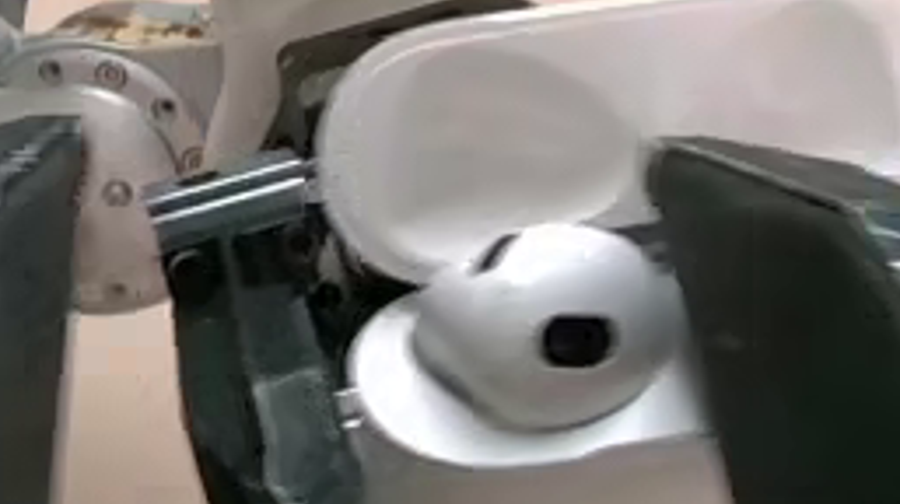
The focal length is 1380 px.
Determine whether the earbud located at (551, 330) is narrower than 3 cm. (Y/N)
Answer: Y
